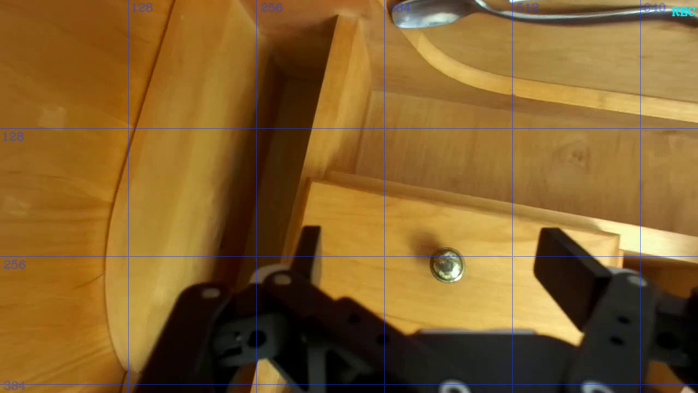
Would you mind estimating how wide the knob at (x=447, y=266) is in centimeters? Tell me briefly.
2.0 centimetres, roughly.
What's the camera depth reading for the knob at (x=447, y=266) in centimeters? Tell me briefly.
Depth: 23.9 centimetres.
